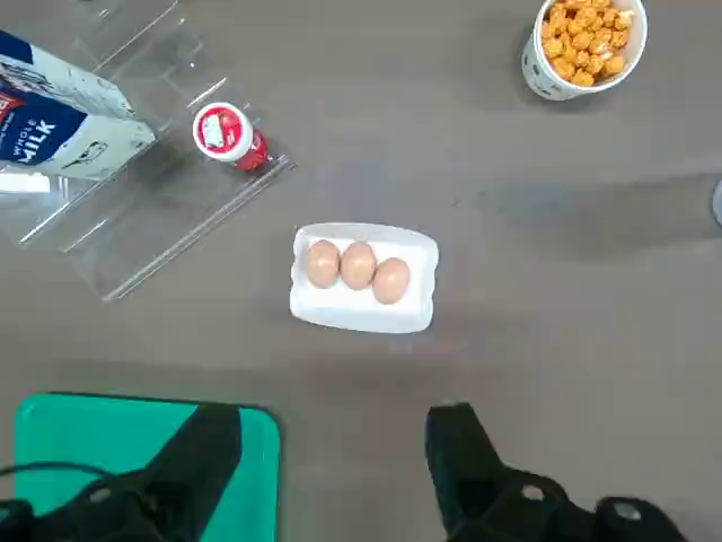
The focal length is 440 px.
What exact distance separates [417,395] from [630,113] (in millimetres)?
437

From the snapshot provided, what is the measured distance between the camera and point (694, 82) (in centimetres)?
52.4

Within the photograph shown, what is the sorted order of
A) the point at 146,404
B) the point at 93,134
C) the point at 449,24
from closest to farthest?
1. the point at 93,134
2. the point at 449,24
3. the point at 146,404

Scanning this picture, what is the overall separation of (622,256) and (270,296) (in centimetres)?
44.6

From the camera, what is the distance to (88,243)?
1.796 feet

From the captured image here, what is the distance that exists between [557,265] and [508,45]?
0.275m

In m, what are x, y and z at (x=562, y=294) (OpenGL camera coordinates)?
(0.250, -0.023, -0.550)

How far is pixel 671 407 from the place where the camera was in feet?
1.849

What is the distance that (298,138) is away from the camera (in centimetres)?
53.3

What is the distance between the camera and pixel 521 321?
0.553m

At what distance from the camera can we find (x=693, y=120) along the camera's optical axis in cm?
52.8

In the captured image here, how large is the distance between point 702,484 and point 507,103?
0.560 m

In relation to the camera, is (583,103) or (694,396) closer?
(583,103)

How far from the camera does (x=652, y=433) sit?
56.7cm

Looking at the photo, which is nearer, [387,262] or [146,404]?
[387,262]

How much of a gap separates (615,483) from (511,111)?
0.503 meters

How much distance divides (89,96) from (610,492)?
0.749m

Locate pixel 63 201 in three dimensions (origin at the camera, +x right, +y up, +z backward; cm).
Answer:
(-37.6, 9.3, -54.0)

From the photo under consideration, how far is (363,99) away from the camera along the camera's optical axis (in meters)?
0.528

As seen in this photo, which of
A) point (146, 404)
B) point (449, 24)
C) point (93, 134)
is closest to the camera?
point (93, 134)

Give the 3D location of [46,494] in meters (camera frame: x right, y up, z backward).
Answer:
(-0.423, -0.291, -0.577)

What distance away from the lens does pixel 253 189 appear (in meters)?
0.540

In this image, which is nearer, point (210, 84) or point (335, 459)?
point (210, 84)
